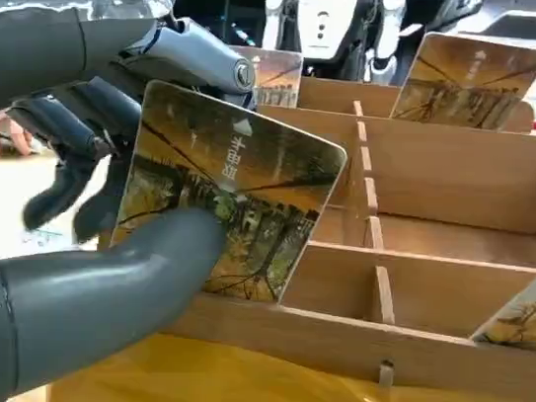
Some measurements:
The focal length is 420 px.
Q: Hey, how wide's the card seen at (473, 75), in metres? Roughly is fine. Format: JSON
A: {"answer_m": 0.05}
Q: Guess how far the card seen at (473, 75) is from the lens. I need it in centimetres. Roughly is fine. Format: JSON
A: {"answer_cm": 20}
